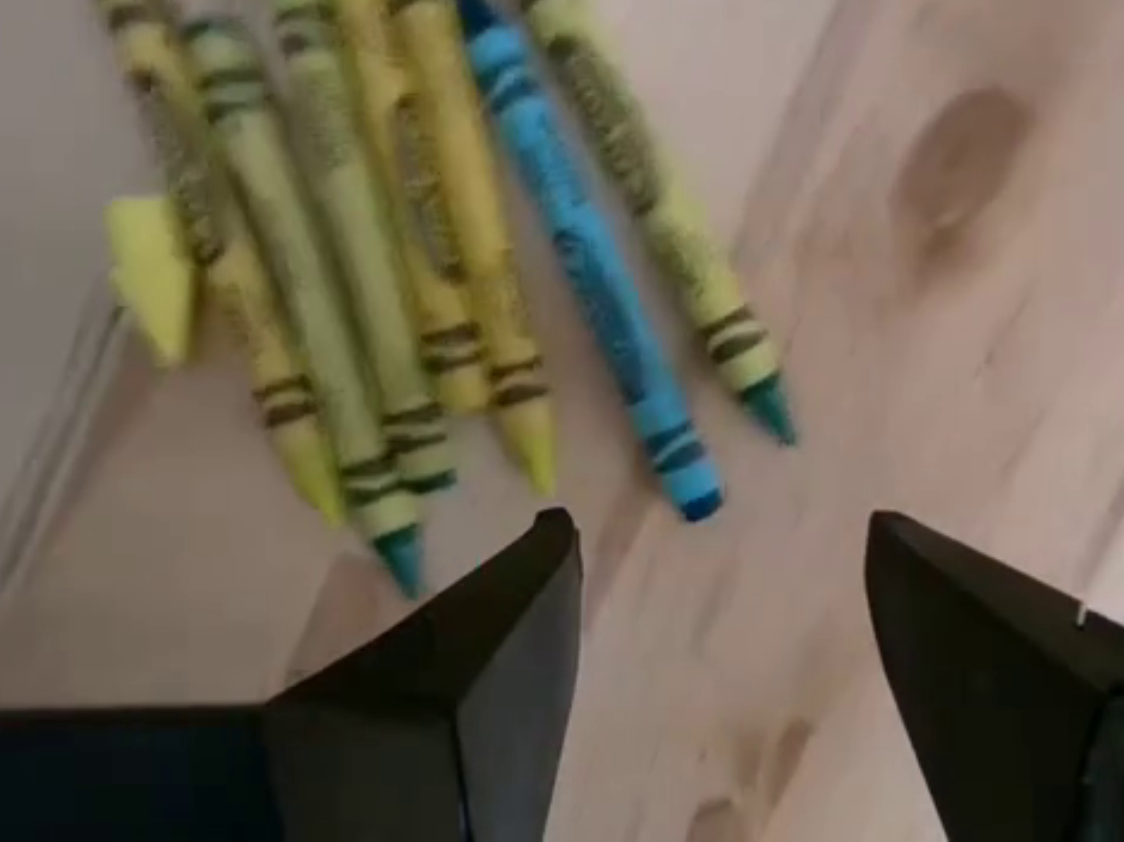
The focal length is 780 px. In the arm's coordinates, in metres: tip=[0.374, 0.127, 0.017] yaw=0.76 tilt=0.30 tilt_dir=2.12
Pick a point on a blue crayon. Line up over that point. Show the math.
Blue crayon: pixel (517, 104)
Where the gripper would land: (720, 516)
Gap right in the image ≈ -0.031 m
Gap up in the image ≈ 0.064 m
Image right, in the arm's axes = (cos(yaw), sin(yaw)) = (cos(0.76), sin(0.76)) = (0.725, 0.689)
Image up, in the arm's axes = (-sin(yaw), cos(yaw)) = (-0.689, 0.725)
Move = gap right × image right + gap up × image up = -0.031 × (0.725, 0.689) + 0.064 × (-0.689, 0.725) = (-0.067, 0.025) m
Target = tip + move = (0.374, 0.127) + (-0.067, 0.025) = (0.307, 0.152) m
Distance to move = √((-0.067)² + 0.025²) = 0.072 m
Already lined up (within 0.02 m)? 0.072 ≥ 0.02, so no
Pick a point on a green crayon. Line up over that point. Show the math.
Green crayon: pixel (235, 92)
Where the gripper would land: (720, 516)
Gap right in the image ≈ -0.072 m
Gap up in the image ≈ 0.065 m
Image right, in the arm's axes = (cos(yaw), sin(yaw)) = (cos(0.76), sin(0.76)) = (0.725, 0.689)
Image up, in the arm's axes = (-sin(yaw), cos(yaw)) = (-0.689, 0.725)
Move = gap right × image right + gap up × image up = -0.072 × (0.725, 0.689) + 0.065 × (-0.689, 0.725) = (-0.097, -0.002) m
Target = tip + move = (0.374, 0.127) + (-0.097, -0.002) = (0.277, 0.125) m
Distance to move = √((-0.097)² + (-0.002)²) = 0.097 m
Already lined up (within 0.02 m)? 0.097 ≥ 0.02, so no
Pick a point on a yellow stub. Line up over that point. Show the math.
Yellow stub: pixel (156, 271)
Where the gripper would land: (720, 516)
Gap right in the image ≈ -0.086 m
Gap up in the image ≈ 0.039 m
Image right, in the arm's axes = (cos(yaw), sin(yaw)) = (cos(0.76), sin(0.76)) = (0.725, 0.689)
Image up, in the arm's axes = (-sin(yaw), cos(yaw)) = (-0.689, 0.725)
Move = gap right × image right + gap up × image up = -0.086 × (0.725, 0.689) + 0.039 × (-0.689, 0.725) = (-0.089, -0.031) m
Target = tip + move = (0.374, 0.127) + (-0.089, -0.031) = (0.285, 0.096) m
Distance to move = √((-0.089)² + (-0.031)²) = 0.094 m
Already lined up (within 0.02 m)? 0.094 ≥ 0.02, so no
